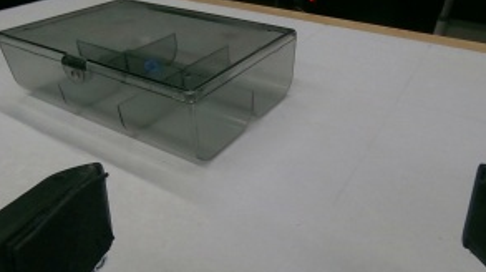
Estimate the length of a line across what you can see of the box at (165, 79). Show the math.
True size: about 20.4 cm
Endpoints: (2, 50), (280, 100)
Size in the image = sqrt((280 - 2)^2 + (100 - 50)^2) = 282 px
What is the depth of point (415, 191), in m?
0.200
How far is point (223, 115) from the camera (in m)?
0.217
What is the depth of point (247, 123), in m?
0.248
